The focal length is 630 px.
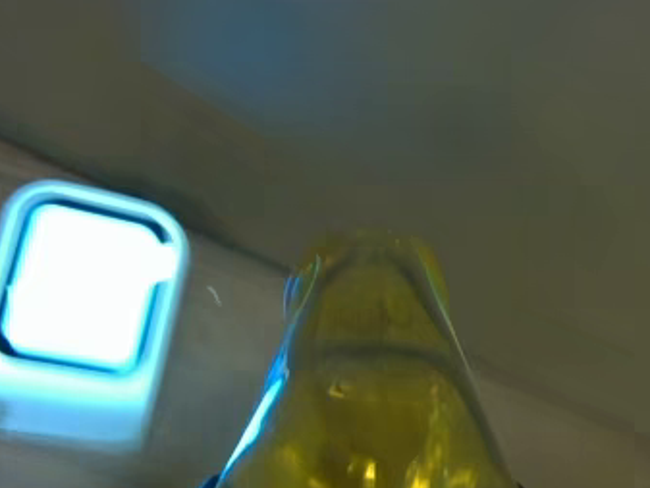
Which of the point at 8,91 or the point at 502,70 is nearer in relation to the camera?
the point at 502,70

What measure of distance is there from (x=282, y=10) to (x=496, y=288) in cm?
20.7

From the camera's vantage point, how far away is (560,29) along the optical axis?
0.24 meters

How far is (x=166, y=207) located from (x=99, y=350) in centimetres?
14.2

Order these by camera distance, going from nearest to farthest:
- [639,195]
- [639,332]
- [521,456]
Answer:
[639,195] < [639,332] < [521,456]

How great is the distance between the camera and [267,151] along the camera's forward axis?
364 mm

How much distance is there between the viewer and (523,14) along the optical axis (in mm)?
246

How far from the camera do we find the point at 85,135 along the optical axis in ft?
1.34

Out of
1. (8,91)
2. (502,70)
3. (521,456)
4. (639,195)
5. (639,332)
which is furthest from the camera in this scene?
(521,456)

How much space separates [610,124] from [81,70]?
0.924 ft

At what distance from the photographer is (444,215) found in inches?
13.88

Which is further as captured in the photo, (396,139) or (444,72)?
(396,139)

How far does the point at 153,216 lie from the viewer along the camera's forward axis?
340 millimetres

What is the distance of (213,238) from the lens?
1.455 feet

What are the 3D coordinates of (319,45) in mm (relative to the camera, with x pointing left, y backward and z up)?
(2, -295, 91)

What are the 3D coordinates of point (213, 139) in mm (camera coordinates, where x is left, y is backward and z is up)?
(63, -373, 60)

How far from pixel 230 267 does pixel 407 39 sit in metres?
0.22

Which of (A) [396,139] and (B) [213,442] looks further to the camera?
(B) [213,442]

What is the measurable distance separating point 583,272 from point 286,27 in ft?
0.68

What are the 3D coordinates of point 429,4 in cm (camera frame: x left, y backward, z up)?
(-4.3, -25.9, 9.8)

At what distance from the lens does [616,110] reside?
0.26m

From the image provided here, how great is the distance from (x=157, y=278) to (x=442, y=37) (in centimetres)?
18.5

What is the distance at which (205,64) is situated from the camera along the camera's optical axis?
0.33 m
